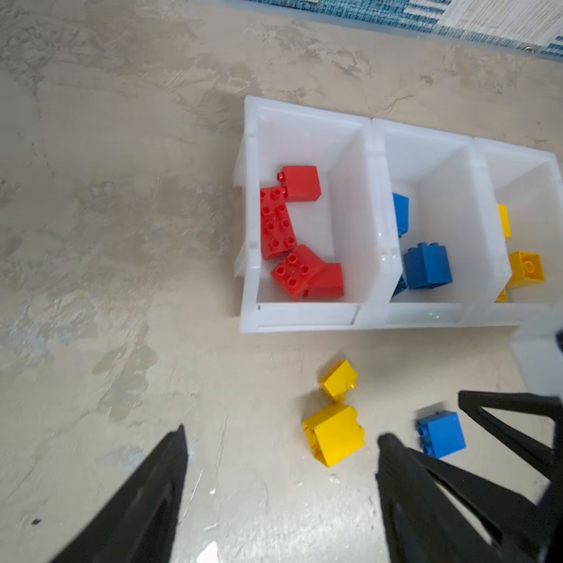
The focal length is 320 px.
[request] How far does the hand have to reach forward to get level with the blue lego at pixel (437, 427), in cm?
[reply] 15.0
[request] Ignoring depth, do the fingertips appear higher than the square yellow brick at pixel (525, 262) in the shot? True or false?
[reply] False
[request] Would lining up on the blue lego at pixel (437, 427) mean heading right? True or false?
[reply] True
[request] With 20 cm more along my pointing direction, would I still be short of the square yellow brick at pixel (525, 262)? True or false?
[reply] True
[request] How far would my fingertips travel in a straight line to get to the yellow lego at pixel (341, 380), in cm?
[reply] 21.2
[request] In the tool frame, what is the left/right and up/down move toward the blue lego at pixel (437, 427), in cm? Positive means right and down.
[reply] (15.6, 17.9)
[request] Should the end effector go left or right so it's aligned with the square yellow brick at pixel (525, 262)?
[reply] right
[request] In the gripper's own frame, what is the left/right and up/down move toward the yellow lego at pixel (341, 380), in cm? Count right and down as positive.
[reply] (5.8, 12.9)
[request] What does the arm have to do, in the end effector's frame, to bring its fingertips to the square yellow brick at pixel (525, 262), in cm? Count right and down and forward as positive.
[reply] (28.4, 6.6, 26.3)
